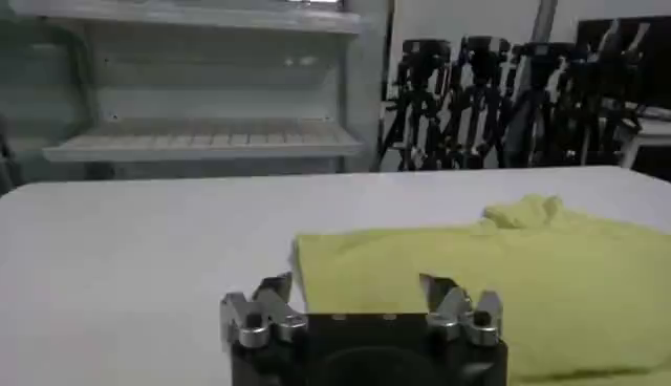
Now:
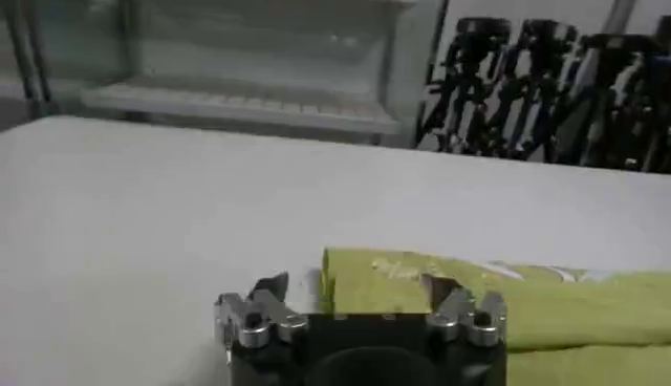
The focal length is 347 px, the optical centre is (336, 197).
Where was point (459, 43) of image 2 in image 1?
[407, 63]
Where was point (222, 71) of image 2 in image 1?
[184, 111]
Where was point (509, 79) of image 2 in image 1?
[456, 91]
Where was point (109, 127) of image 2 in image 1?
[85, 186]
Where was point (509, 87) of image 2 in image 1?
[457, 99]
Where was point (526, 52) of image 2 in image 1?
[468, 66]
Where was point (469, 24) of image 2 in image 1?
[413, 45]
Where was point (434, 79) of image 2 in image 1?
[388, 96]
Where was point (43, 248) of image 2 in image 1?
[51, 316]
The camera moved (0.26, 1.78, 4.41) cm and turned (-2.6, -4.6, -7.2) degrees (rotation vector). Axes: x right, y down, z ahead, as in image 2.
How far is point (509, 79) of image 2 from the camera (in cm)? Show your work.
In image 1: (456, 91)
Lens distortion: small
Without the rotation = (456, 91) rotated by (2.6, 4.6, 7.2) degrees = (504, 88)
Shift in y = 88 - 79 = 9 px, too small to triangulate
Estimated depth ≈ 116.2 cm
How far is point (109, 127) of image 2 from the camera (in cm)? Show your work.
In image 1: (85, 186)
Lens distortion: small
Without the rotation = (85, 186) rotated by (2.6, 4.6, 7.2) degrees = (128, 143)
Shift in x = 128 - 109 = 19 px
Pixels from centre = 128 - 336 = -208 px
Depth = (focal length × move right - pixels from centre × move ahead) / shift = (347 × 0.26 - (-208) × 4.41) / 19 = (90.22 - (-917.28)) / 19 = 1007.5 / 19 = 53.0 cm
